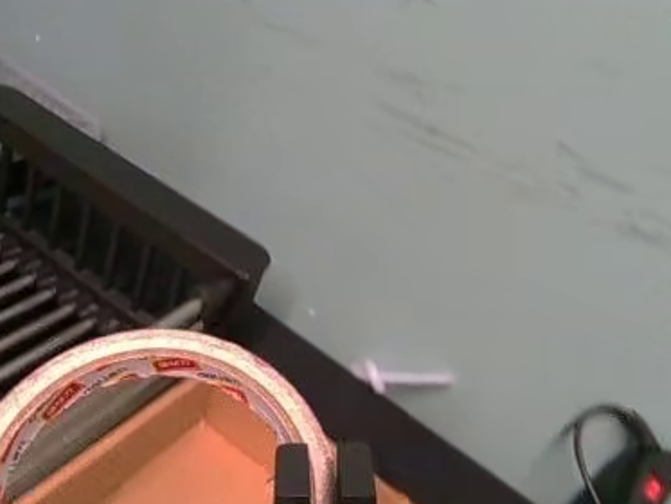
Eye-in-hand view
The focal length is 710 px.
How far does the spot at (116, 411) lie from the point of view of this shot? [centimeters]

Maybe 30.5 cm.

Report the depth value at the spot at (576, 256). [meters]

Approximately 0.362 m.

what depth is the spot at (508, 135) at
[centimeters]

Estimated at 36.2 cm.

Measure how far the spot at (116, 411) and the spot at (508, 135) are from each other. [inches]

About 9.1 in.

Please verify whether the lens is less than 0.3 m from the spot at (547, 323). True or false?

False

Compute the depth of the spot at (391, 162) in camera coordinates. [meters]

About 0.401 m from the camera.

